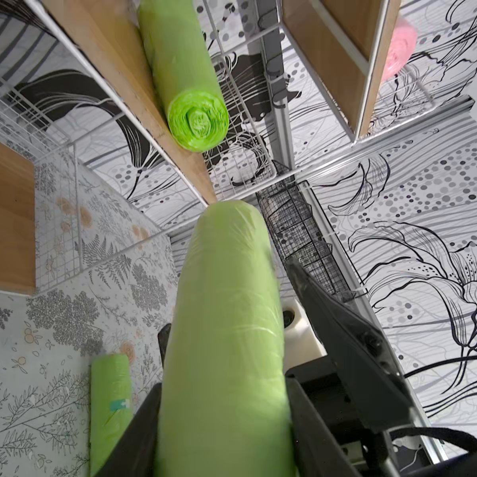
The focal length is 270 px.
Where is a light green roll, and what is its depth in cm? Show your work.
Position in the image: (185, 80)
Edges: (154, 81), (211, 63)
Apparent size = sqrt((211 - 154)^2 + (81 - 63)^2) = 60 px
Physical size: about 4.4 cm
Distance = focal length * physical size / apparent size = 270 * 4.4 / 60 = 19.8 cm
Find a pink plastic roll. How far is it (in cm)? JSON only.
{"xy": [405, 35], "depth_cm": 21.0}
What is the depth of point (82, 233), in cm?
46.0
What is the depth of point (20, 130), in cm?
40.6
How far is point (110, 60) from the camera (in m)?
0.14
